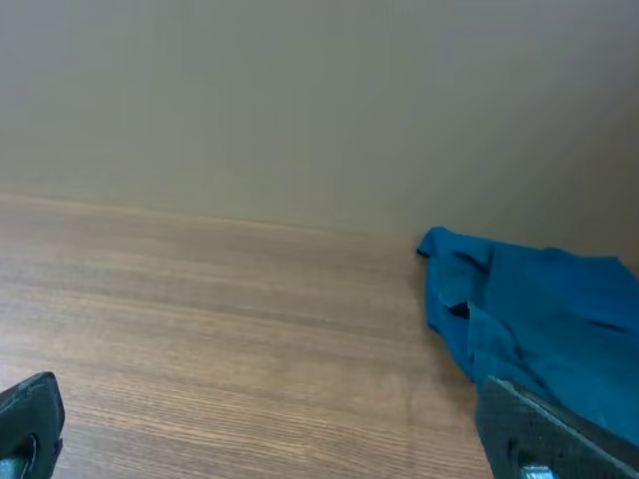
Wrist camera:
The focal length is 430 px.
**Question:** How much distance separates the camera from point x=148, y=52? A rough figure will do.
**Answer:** 0.53 metres

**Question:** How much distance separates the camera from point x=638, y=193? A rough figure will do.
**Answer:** 0.59 metres

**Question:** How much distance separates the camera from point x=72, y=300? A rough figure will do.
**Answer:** 0.41 metres

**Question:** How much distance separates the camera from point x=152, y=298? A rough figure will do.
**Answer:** 0.43 metres

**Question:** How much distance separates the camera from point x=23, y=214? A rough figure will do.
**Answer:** 0.57 metres

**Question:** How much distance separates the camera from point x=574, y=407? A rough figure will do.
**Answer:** 0.29 metres

